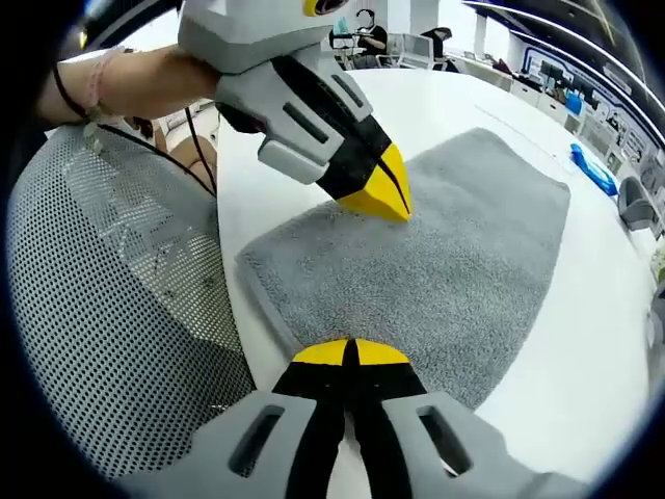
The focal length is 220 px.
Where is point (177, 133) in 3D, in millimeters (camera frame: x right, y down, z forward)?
(-2740, -1774, 2482)

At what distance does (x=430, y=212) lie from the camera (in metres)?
0.17

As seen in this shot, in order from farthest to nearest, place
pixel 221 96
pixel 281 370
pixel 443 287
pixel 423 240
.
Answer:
pixel 423 240 → pixel 443 287 → pixel 281 370 → pixel 221 96

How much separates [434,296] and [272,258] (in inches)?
4.64

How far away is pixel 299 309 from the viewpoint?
135 millimetres

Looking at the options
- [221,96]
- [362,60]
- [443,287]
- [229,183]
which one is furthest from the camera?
[362,60]

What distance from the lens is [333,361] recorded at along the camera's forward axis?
0.08 metres

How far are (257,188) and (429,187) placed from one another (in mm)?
175

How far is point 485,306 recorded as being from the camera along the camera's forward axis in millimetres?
125

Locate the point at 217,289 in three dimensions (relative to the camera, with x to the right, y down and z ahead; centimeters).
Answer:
(-9.9, 3.7, 14.8)

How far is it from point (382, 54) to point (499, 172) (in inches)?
119.06

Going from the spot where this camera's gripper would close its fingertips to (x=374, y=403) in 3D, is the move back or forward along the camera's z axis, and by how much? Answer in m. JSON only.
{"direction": "back", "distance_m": 0.070}

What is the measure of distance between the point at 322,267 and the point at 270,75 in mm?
123

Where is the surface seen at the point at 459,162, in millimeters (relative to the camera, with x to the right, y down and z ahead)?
(132, -91, 215)

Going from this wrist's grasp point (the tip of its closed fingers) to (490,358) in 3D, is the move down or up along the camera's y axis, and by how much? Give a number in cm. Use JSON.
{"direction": "down", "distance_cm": 2.0}

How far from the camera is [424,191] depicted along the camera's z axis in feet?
0.62

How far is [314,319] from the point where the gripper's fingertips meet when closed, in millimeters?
31

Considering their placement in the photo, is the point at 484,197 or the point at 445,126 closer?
the point at 484,197

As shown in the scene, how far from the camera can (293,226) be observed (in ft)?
0.57

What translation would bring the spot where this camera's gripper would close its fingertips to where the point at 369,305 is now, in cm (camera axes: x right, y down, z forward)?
(0.4, -1.6, 0.7)

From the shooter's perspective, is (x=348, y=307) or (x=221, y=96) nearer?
(x=221, y=96)

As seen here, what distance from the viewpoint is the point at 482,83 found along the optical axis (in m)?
0.66

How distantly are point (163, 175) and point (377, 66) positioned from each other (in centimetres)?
296.7

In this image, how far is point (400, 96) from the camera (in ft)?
1.30

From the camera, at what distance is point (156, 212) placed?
12.7 centimetres

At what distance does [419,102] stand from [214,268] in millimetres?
461

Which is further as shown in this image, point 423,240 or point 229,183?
point 229,183
